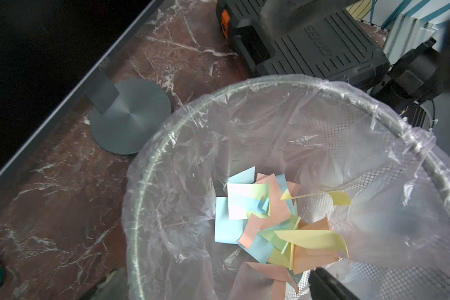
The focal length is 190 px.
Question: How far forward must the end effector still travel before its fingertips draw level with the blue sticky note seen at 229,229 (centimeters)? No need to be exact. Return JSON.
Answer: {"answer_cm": 17}

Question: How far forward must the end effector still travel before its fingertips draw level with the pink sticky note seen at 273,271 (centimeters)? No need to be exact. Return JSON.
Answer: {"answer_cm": 13}

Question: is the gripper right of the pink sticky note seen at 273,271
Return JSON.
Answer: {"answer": false}

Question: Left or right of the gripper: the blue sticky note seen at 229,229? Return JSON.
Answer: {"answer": "right"}

